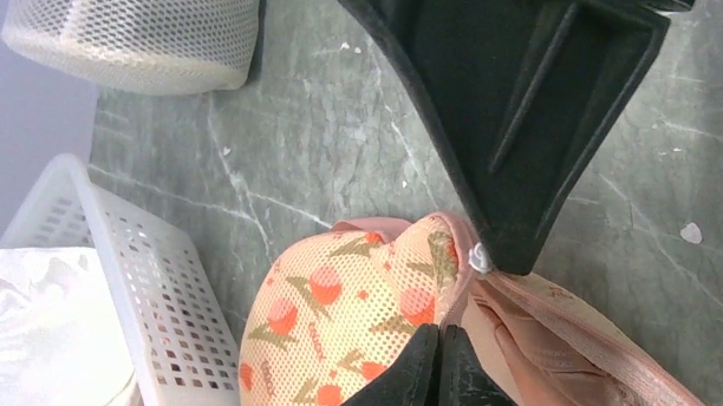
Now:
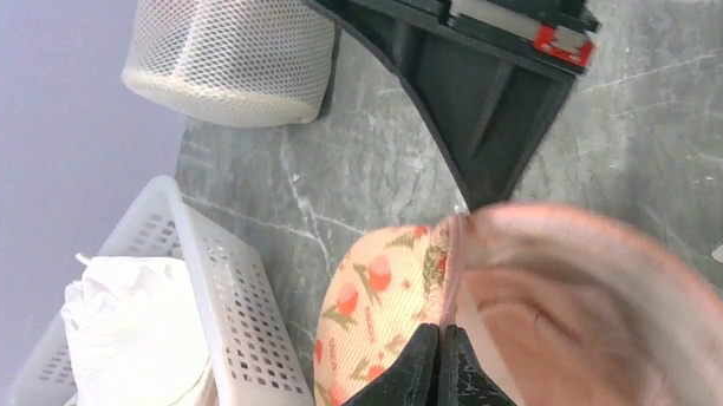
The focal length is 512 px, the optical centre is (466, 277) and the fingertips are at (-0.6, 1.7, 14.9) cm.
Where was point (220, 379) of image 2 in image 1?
[145, 387]
